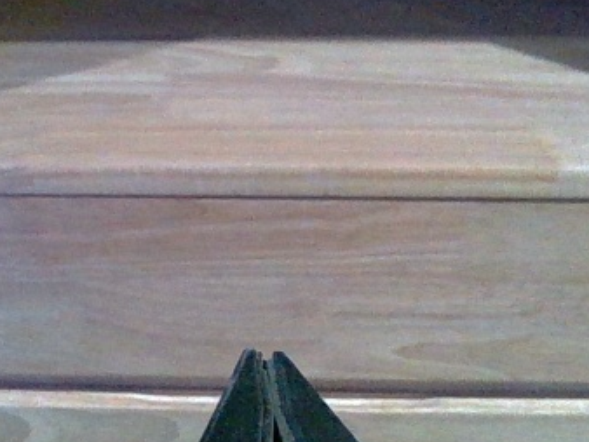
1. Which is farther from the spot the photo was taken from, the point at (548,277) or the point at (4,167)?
point at (548,277)
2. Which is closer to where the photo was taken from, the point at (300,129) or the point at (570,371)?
point at (300,129)
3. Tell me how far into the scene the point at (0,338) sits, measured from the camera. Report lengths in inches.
15.3
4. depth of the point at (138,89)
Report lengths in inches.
16.2
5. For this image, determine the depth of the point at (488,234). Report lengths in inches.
14.5
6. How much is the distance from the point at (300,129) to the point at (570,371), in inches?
8.7
